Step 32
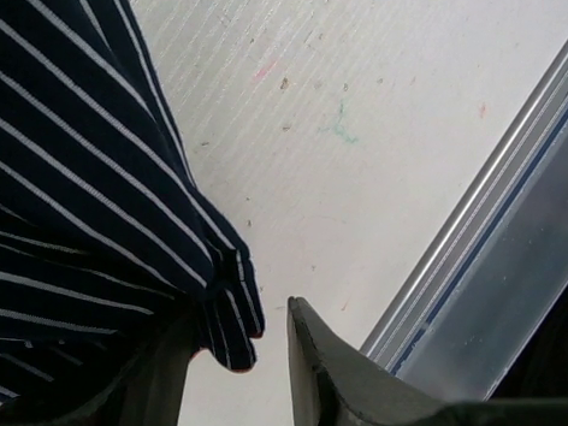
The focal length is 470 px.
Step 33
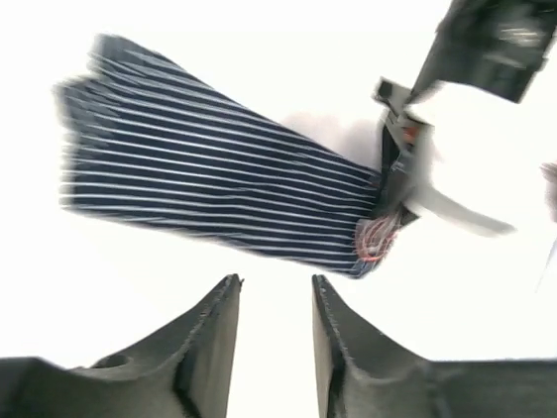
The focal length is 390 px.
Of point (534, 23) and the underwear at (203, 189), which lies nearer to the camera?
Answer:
point (534, 23)
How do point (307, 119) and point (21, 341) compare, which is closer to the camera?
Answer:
point (21, 341)
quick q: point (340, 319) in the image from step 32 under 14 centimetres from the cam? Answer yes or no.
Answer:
no
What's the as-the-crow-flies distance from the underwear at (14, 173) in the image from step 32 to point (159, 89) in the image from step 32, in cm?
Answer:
4.2
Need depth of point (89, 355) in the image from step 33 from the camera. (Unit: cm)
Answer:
23.3
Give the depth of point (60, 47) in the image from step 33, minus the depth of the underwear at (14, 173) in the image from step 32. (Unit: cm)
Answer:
15.5
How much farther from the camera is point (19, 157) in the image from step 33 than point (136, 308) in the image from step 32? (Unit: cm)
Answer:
11.6
